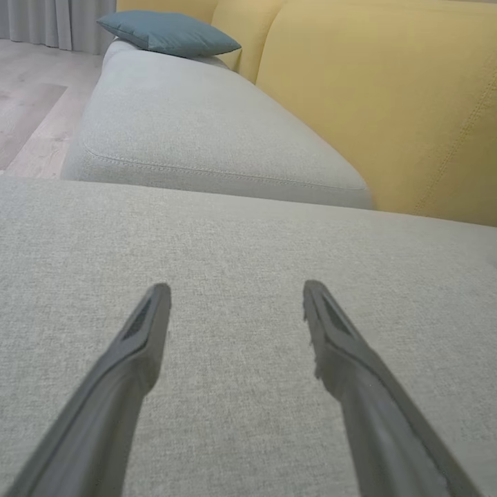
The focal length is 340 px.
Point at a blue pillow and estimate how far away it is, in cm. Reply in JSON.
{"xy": [171, 33], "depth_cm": 137.3}
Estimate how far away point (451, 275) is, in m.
0.318
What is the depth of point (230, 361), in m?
0.188
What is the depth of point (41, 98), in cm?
168.5
